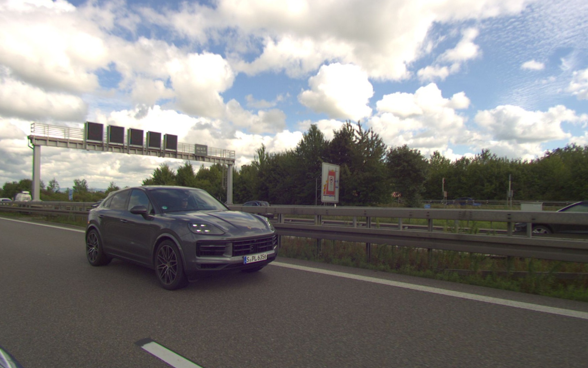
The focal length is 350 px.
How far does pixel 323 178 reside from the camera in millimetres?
38294

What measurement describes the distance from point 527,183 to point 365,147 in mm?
26855

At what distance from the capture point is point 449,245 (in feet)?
20.7

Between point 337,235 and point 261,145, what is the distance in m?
43.5

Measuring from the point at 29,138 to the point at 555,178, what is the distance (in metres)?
59.1

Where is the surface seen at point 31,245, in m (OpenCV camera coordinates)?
(-8.07, 1.83, 10.27)

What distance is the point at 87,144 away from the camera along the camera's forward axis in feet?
97.7

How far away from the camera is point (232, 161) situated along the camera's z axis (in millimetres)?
43228

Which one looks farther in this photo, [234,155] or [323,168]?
[234,155]

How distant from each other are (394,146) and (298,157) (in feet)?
40.6

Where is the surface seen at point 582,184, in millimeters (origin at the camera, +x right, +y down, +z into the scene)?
(33359, 38, 41489)

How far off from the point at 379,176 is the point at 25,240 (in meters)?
30.2

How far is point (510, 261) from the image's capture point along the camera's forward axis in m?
6.98

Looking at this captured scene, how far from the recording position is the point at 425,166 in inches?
1199

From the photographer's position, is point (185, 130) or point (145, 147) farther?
point (185, 130)

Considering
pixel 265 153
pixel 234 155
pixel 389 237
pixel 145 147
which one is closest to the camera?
pixel 389 237

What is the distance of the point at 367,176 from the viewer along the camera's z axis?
3499cm

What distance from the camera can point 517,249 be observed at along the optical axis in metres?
5.72

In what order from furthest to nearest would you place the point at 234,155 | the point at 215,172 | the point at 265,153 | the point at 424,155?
the point at 215,172
the point at 265,153
the point at 234,155
the point at 424,155

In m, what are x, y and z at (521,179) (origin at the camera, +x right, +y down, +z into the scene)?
(30.28, -0.57, 47.43)

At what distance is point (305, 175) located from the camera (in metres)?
41.3

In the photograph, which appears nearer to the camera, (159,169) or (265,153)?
(265,153)

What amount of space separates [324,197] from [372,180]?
18.9ft
